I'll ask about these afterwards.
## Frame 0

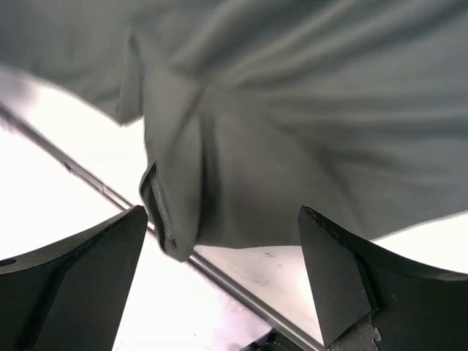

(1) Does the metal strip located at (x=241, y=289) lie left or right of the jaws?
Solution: Right.
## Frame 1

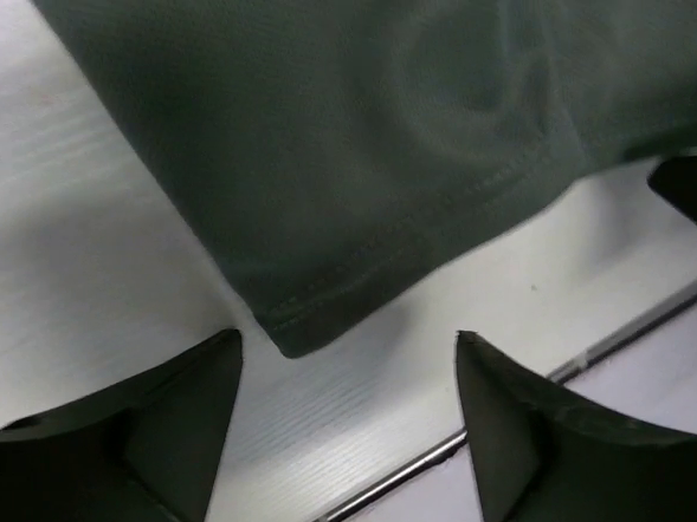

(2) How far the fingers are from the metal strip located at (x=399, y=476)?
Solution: 118 mm.
